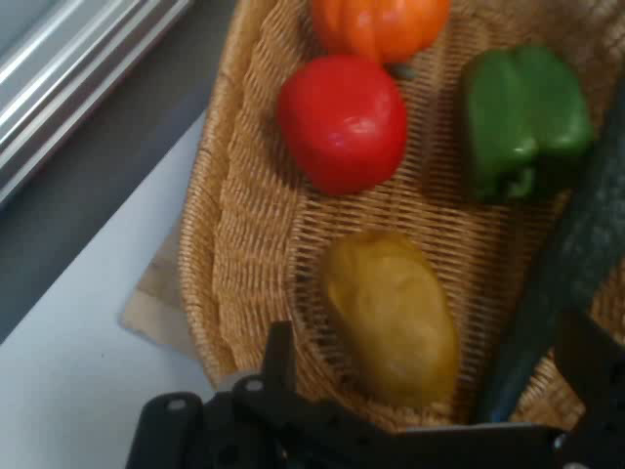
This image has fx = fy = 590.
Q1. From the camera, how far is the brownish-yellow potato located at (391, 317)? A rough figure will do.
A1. 0.28 m

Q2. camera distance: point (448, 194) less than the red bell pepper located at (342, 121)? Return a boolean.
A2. false

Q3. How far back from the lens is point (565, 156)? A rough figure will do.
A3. 0.30 m

